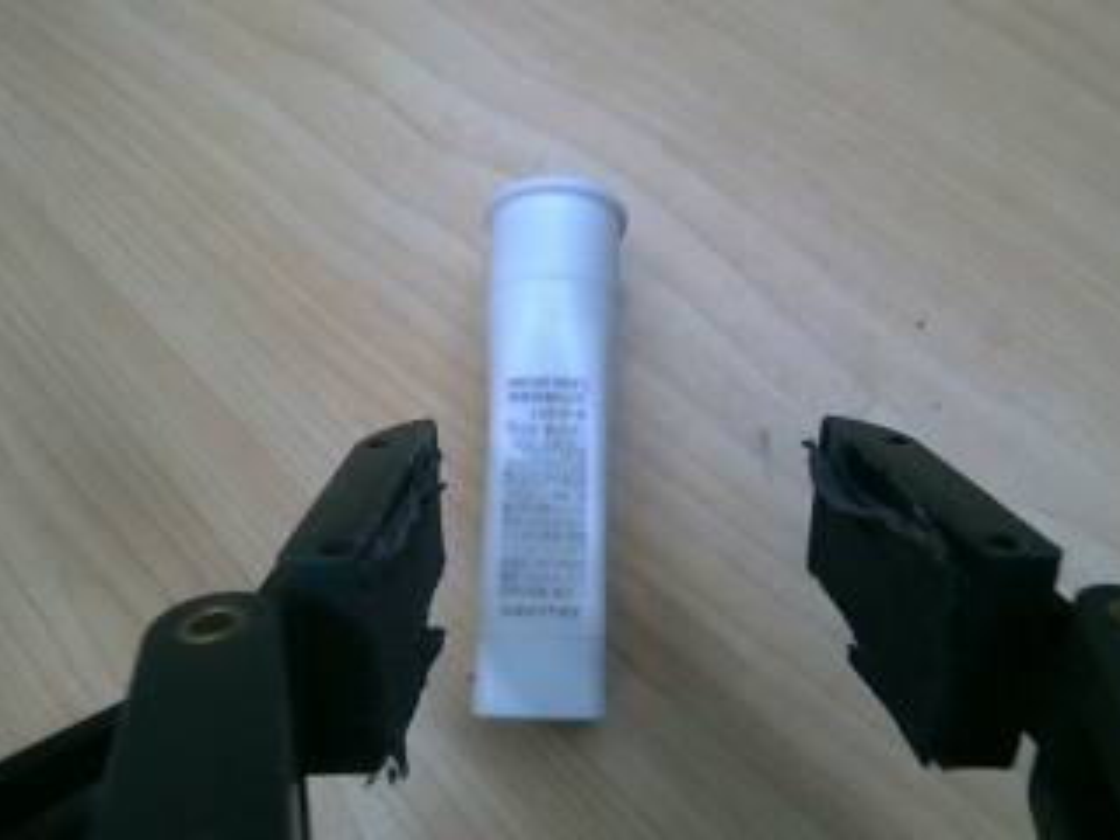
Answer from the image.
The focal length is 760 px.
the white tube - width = 19 mm
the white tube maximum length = 88 mm
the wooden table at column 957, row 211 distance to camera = 159 mm
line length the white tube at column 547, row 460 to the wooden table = 106 mm
